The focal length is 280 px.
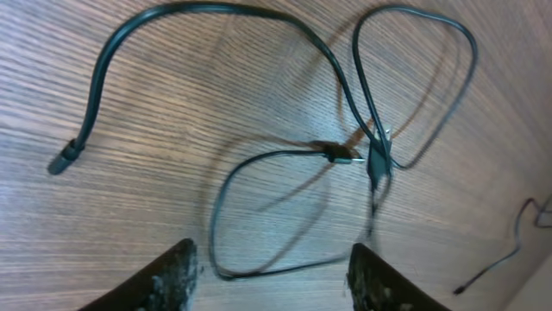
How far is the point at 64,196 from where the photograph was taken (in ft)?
0.435

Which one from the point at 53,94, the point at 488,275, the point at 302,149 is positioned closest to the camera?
the point at 53,94

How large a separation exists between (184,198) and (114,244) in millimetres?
45

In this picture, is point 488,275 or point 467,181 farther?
point 488,275

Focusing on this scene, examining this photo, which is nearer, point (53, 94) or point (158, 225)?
point (53, 94)

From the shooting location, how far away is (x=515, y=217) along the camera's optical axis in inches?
17.58

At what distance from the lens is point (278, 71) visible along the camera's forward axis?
155 millimetres

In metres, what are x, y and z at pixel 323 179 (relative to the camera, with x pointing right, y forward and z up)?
(0.034, 0.208, -0.017)

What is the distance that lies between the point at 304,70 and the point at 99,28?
10.1cm

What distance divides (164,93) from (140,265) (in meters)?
0.106

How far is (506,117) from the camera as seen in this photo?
0.966ft

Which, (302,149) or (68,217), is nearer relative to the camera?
(68,217)

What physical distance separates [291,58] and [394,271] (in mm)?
121

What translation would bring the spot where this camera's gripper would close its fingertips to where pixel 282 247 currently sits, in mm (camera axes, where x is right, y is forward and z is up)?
(6, 125, -38)

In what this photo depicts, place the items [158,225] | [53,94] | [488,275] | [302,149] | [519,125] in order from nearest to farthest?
[53,94] → [158,225] → [302,149] → [519,125] → [488,275]

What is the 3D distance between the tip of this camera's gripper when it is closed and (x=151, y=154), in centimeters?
8.6

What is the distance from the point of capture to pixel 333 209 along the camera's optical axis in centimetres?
22.8

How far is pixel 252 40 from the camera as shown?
141mm

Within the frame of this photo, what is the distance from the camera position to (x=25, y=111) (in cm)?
11.3

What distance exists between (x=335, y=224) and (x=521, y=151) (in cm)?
28.8

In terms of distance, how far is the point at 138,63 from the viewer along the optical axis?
0.123m

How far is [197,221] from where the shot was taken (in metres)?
0.174

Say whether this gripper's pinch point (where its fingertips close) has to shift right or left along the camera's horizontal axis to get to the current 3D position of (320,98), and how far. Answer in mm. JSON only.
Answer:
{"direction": "right", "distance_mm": 28}

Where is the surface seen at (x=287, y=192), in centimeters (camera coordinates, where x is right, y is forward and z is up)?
(0.8, 19.7, -2.5)

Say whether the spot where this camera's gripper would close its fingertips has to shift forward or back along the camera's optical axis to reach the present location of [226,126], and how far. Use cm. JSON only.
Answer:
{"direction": "forward", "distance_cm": 6.0}

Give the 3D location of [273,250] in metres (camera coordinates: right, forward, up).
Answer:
(-0.002, 0.217, -0.073)

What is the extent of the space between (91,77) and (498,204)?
48.6cm
